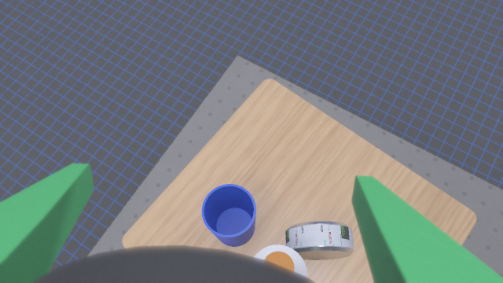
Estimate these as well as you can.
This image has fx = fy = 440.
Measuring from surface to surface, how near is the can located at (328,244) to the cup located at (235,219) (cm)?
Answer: 4.1
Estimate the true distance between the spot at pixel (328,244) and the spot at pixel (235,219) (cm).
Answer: 15.1
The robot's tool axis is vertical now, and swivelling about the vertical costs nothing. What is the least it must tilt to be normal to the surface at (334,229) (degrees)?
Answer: 21
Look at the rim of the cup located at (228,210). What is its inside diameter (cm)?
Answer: 6.1
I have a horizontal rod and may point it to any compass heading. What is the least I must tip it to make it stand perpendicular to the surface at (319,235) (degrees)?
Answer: 85
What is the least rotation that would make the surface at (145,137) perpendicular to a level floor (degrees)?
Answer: 90
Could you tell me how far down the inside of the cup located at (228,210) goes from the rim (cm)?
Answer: 8.7
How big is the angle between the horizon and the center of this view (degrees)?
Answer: 66
